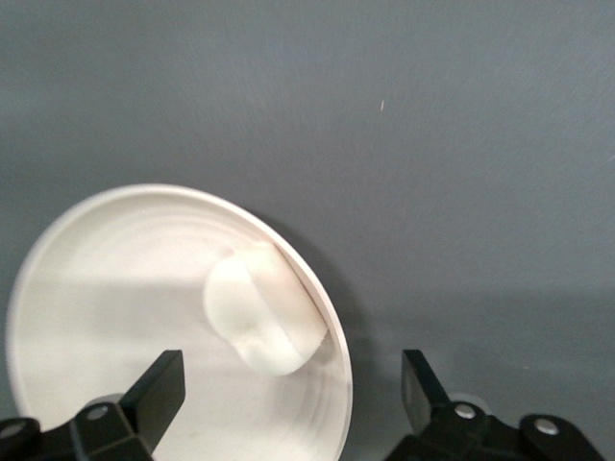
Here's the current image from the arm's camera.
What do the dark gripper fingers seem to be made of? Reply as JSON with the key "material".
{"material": "plastic"}
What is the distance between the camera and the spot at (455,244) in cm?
18.9
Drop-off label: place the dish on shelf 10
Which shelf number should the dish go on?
Shelf 10
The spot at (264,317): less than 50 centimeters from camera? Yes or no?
Yes.
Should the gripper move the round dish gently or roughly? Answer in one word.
Gently
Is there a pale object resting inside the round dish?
Yes, a pale, smooth object is resting inside the dish.
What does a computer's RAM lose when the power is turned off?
The data stored in it
